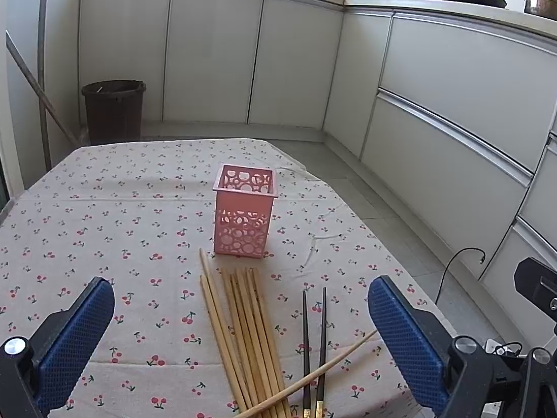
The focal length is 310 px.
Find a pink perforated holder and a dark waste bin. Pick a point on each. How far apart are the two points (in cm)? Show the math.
Pink perforated holder: at (244, 210), depth ~ 37.9 cm
Dark waste bin: at (114, 111), depth ~ 104.4 cm
Gap in the image plane ~ 56.6 cm
Depth gap = 104.4 - 37.9 = 66.5 cm
Total distance = sqrt(gap in the image plane**2 + depth gap**2) = sqrt(56.6**2 + 66.5**2) = 87.3 cm
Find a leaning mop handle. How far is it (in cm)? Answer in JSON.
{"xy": [41, 65], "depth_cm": 62.9}
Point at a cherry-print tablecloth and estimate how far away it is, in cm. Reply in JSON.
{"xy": [122, 218], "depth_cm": 45.8}
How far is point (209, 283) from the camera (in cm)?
36.8
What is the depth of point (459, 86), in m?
0.707
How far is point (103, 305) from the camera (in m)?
0.098
